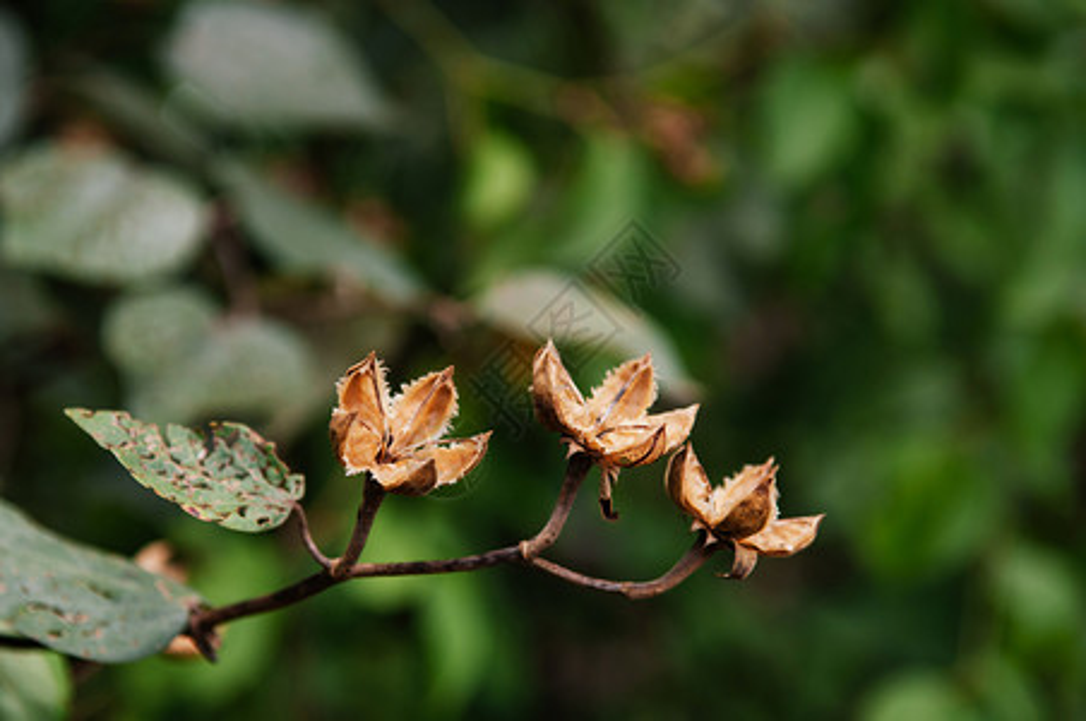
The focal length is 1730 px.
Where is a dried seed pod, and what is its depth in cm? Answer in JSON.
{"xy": [609, 416], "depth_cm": 27.3}
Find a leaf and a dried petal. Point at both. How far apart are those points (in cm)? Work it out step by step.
Leaf: pixel (203, 469), depth ≈ 28.3 cm
Dried petal: pixel (558, 395), depth ≈ 26.8 cm
Gap in the image plane ≈ 6.0 cm
Depth gap = 28.3 - 26.8 = 1.5 cm
Total distance = √(gap in the image plane² + depth gap²) = √(6.0² + 1.5²) = 6.2 cm
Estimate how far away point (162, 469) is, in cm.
27.8
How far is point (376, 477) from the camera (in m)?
0.267
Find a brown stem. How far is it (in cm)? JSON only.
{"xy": [443, 565], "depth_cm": 26.2}
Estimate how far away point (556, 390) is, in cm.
26.8
